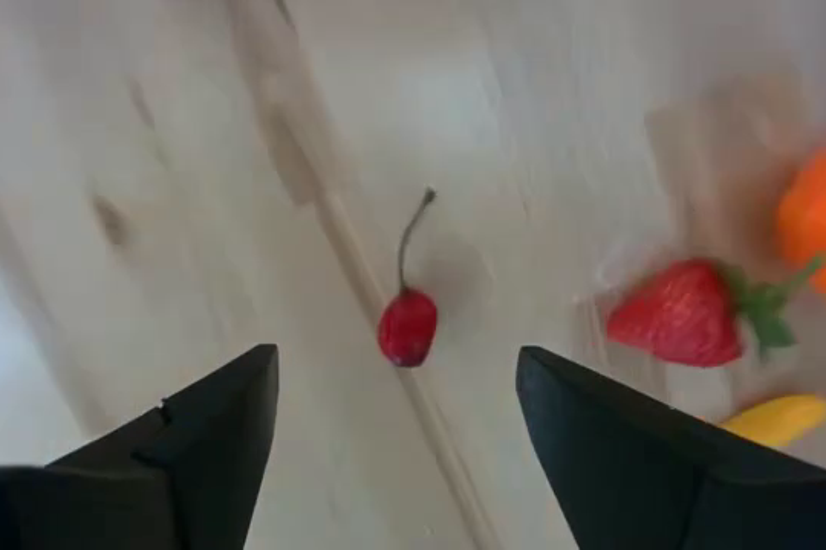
To pass between the strawberry at column 690, row 312 and the small dark red cherry at column 407, row 324 without going around either, which side of the small dark red cherry at column 407, row 324 should the fingers skim past, right or left? right
Counting the small dark red cherry at column 407, row 324 and the strawberry at column 690, row 312, how many lie further left in the image than the strawberry at column 690, row 312: one or none? one
